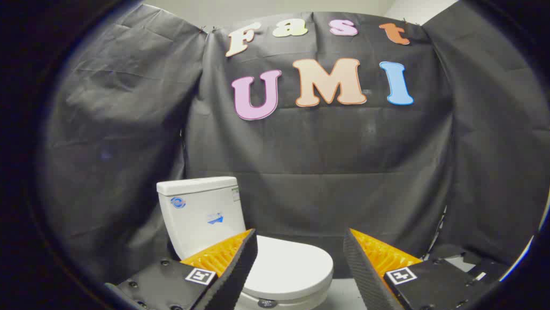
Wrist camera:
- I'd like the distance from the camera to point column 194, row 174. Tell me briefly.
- Somewhere near 38.5 in.
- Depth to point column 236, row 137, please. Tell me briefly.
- Estimated at 36.7 in.
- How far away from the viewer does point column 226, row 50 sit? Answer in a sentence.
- It's roughly 38.8 in from the lens.
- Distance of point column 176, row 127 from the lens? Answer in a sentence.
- Its depth is about 36.5 in.
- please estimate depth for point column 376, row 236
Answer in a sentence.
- Point column 376, row 236 sits about 27.4 in away.
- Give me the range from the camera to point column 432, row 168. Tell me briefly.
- Maybe 25.4 in.
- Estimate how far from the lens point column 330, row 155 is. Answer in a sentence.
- I'd estimate 31.5 in.
